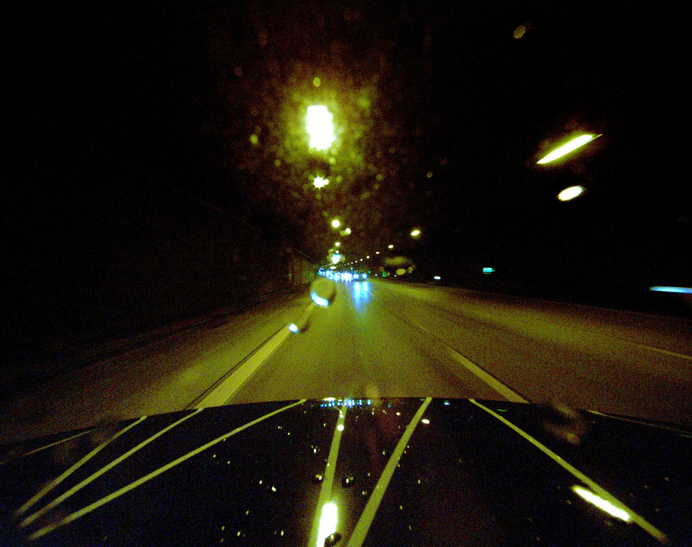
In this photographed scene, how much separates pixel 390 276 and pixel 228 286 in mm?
43718

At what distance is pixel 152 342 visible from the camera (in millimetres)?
5905

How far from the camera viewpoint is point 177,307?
7.69m

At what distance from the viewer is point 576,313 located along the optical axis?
849cm

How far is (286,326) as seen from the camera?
7880mm

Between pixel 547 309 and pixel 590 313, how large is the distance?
1.20 meters

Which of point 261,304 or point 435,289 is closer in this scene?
point 261,304

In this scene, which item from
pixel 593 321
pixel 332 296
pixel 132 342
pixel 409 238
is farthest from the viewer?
pixel 409 238

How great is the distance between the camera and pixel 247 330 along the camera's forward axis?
7.57m

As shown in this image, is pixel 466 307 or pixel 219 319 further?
pixel 466 307

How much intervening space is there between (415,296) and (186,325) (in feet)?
41.6

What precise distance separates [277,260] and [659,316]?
19309 millimetres

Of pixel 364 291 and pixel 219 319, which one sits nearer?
pixel 219 319

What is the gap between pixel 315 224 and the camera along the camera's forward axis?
68.8ft

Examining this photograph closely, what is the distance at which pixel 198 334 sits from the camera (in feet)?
23.3

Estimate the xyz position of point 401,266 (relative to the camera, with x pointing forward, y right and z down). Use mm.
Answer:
(43586, 9766, -1772)

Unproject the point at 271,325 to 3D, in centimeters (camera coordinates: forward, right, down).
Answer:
(812, -253, 166)

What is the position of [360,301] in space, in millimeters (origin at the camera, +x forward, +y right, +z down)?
(14150, 756, 1452)

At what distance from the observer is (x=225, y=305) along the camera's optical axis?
425 inches

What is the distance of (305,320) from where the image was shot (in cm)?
888

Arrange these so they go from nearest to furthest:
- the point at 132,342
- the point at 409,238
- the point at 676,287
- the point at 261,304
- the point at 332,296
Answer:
the point at 132,342 < the point at 676,287 < the point at 261,304 < the point at 332,296 < the point at 409,238

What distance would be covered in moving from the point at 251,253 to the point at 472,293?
14362mm

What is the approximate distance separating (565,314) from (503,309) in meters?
1.84
